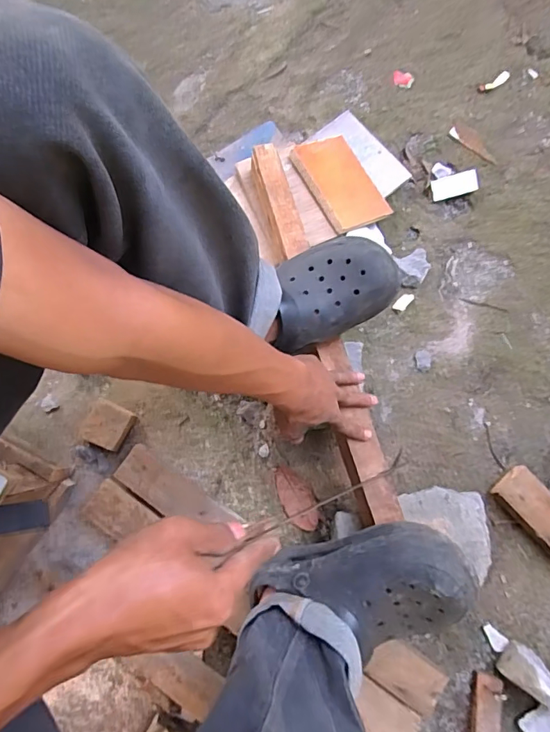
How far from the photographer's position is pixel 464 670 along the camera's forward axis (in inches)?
28.01

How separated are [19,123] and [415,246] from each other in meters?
0.72

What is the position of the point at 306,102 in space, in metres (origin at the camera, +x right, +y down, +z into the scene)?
(0.057, -0.506, 0.853)

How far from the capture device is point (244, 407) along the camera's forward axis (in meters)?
0.79

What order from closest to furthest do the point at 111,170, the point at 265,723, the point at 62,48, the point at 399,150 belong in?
1. the point at 62,48
2. the point at 111,170
3. the point at 265,723
4. the point at 399,150

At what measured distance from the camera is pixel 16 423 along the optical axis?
2.360ft

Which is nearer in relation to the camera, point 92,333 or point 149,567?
point 92,333

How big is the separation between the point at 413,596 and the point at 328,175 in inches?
23.61

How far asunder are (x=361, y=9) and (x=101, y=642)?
1.10 metres

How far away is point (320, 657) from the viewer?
518 mm

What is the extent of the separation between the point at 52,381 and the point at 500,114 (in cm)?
92.9

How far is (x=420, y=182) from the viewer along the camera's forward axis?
2.738 ft

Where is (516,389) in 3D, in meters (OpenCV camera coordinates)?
(0.366, 0.027, 0.783)

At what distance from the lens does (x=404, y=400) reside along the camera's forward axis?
780mm

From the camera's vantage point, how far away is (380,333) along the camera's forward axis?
79.0 centimetres

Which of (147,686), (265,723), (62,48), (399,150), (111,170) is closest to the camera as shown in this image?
(62,48)

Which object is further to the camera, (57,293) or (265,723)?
(265,723)

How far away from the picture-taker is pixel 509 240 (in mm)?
825

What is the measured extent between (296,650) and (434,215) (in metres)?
0.68

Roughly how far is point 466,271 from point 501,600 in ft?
1.61

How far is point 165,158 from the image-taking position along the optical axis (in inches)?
11.47

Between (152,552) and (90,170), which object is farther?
(152,552)

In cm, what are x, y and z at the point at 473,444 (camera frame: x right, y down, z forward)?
(29.4, 11.1, 77.1)
